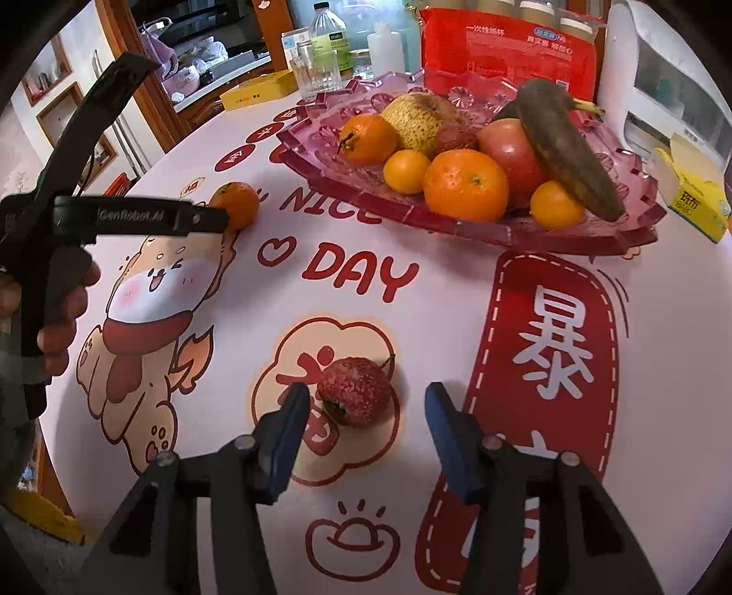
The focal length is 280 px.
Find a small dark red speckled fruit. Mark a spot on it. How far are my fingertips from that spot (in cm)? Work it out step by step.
Where the fingertips would meet: at (369, 392), depth ~ 12.9 cm
Small dark red speckled fruit: at (354, 389), depth ~ 11.0 cm
Ahead = object depth - fingertip depth = 11.0 - 12.9 = -1.9 cm
Right of the fingertips ~ -0.6 cm
Down from the fingertips ~ -0.7 cm
Distance = sqrt(ahead**2 + right**2 + down**2) = sqrt((-1.9)**2 + (-0.6)**2 + (-0.7)**2) = 2.1 cm
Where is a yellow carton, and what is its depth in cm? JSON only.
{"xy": [268, 87], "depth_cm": 39.4}
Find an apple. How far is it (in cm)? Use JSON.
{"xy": [502, 139], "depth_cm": 13.8}
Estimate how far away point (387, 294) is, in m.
0.161
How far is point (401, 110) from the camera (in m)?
0.157
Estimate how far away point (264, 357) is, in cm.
15.2
